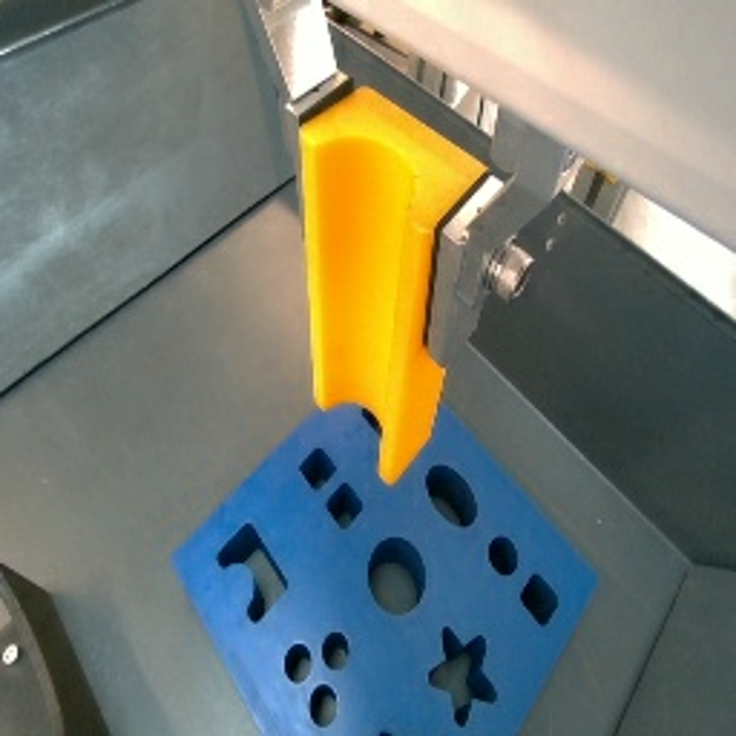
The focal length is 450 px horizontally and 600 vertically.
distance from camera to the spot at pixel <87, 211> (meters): 0.474
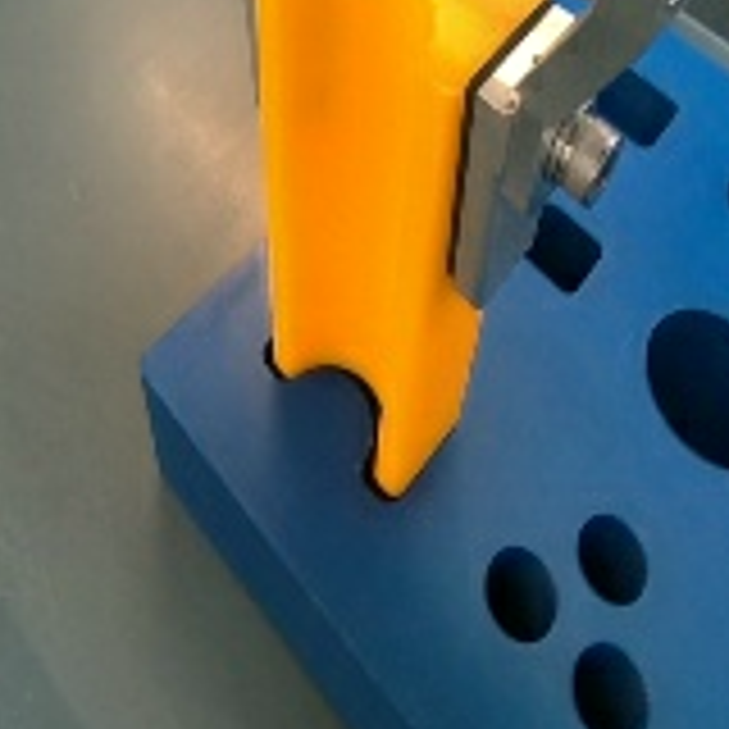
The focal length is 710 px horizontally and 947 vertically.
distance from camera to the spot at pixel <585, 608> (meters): 0.181
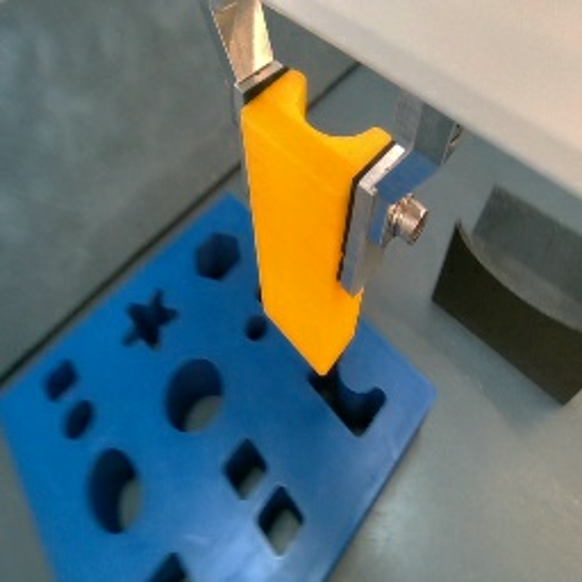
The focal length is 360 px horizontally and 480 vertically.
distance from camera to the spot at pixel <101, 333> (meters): 0.284
